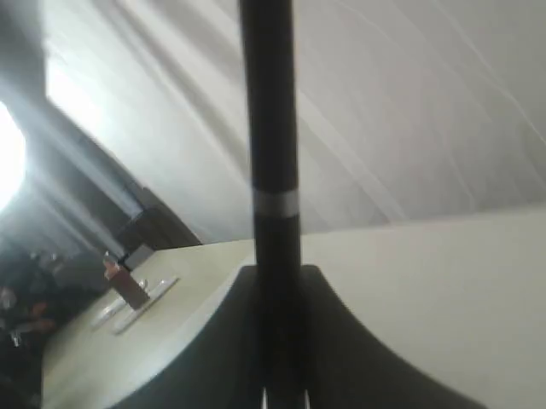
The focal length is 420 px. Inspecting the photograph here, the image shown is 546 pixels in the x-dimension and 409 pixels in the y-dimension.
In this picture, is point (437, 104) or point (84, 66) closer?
point (437, 104)

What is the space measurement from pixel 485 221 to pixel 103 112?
66.74 inches

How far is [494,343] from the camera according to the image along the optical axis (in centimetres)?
40.8

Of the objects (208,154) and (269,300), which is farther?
(208,154)

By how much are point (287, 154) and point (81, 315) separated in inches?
96.80

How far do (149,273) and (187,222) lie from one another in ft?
1.12

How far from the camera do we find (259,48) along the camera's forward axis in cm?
8.0

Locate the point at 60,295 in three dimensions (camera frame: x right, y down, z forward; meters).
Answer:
(-1.278, 0.659, 2.570)

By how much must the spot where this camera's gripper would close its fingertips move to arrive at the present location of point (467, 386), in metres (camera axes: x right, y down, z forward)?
(0.178, 0.150, 0.270)

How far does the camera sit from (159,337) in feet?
3.55

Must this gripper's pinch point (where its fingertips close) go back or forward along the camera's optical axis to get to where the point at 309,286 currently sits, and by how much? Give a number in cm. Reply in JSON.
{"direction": "back", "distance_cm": 2.0}

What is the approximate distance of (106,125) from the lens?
6.537 ft

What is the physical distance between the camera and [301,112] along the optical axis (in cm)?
87.2

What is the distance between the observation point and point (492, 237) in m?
0.53

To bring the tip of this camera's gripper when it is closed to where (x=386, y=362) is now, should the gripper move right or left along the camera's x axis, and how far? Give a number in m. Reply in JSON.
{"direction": "right", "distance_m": 0.018}

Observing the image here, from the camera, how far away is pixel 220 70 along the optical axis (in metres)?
0.98

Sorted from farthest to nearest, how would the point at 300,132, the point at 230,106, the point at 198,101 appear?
the point at 198,101
the point at 230,106
the point at 300,132

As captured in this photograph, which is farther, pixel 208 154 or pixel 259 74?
pixel 208 154

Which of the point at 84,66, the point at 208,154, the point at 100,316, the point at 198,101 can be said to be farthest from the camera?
the point at 100,316

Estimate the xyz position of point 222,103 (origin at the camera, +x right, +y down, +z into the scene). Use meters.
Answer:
(-0.128, -0.214, 1.080)

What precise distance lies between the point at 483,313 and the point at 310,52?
49.0 cm

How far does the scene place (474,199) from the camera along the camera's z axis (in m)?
0.72

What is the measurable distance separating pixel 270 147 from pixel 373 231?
703mm

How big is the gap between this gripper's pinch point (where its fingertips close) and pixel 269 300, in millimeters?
27

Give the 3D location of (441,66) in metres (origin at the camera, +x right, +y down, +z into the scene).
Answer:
(0.236, -0.168, 0.590)

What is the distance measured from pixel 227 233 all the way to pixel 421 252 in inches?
50.67

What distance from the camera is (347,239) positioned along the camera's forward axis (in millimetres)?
800
